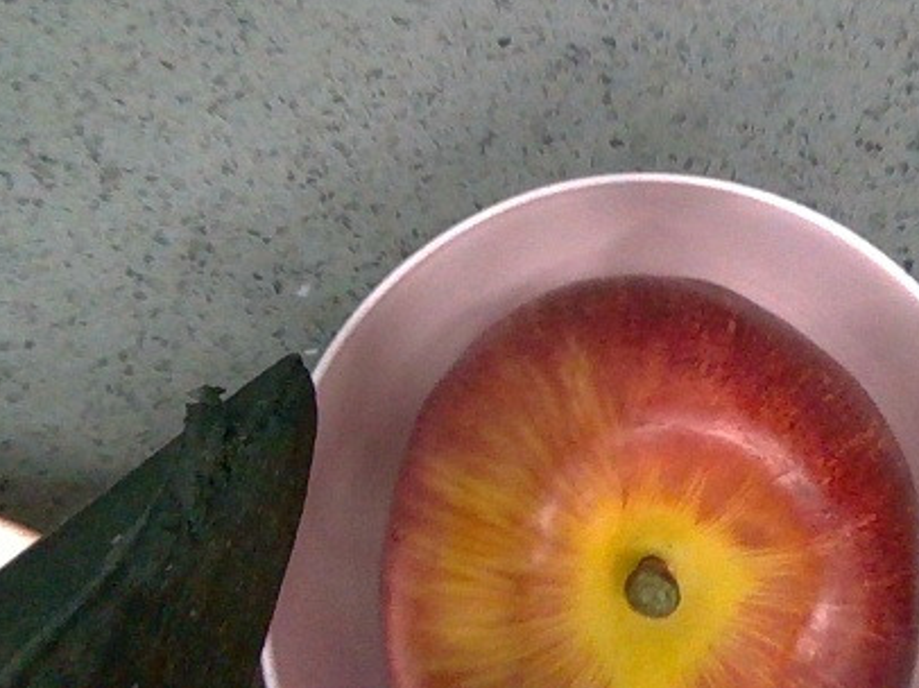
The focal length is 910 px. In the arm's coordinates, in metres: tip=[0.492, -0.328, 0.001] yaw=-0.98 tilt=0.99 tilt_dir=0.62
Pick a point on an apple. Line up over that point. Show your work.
Apple: pixel (650, 555)
Spot straight below the gripper: (681, 414)
Offset right in the image ≈ -0.003 m
Offset up in the image ≈ -0.016 m
Image right, in the arm's axes = (cos(yaw), sin(yaw)) = (cos(-0.98), sin(-0.98)) = (0.557, -0.830)
Image up, in the arm's axes = (-sin(yaw), cos(yaw)) = (0.830, 0.557)
Move = offset right × image right + offset up × image up = -0.003 × (0.557, -0.830) + (-0.016) × (0.830, 0.557) = (-0.015, -0.006) m
New position = tip + move = (0.492, -0.328) + (-0.015, -0.006) = (0.477, -0.334) m
Length of the move = √((-0.015)² + (-0.006)²) = 0.016 m
Already lined up (within 0.02 m)? 0.016 < 0.02, so yes
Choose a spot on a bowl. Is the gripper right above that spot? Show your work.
Bowl: pixel (625, 225)
Spot straight below the gripper: (681, 414)
Offset right in the image ≈ -0.006 m
Offset up in the image ≈ 0.043 m
Image right, in the arm's axes = (cos(yaw), sin(yaw)) = (cos(-0.98), sin(-0.98)) = (0.557, -0.830)
Image up, in the arm's axes = (-sin(yaw), cos(yaw)) = (0.830, 0.557)
Move = offset right × image right + offset up × image up = -0.006 × (0.557, -0.830) + 0.043 × (0.830, 0.557) = (0.032, 0.029) m
New position = tip + move = (0.492, -0.328) + (0.032, 0.029) = (0.524, -0.299) m
Length of the move = √(0.032² + 0.029²) = 0.043 m
Lined up (within 0.02 m)? 0.043 ≥ 0.02, so no
